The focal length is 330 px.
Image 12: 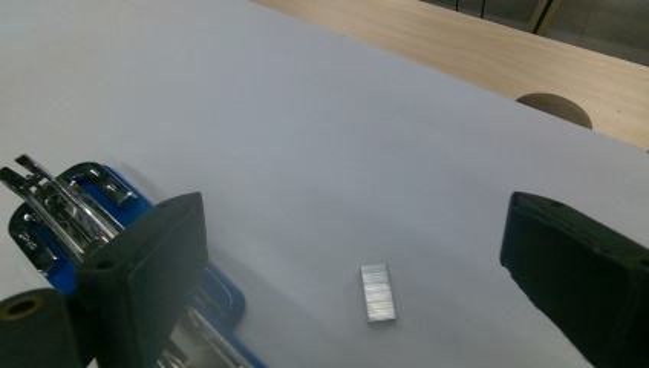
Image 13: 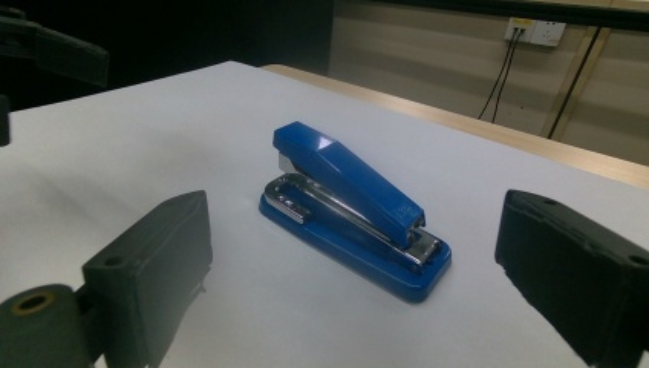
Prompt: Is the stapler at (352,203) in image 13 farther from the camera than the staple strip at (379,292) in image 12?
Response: Yep

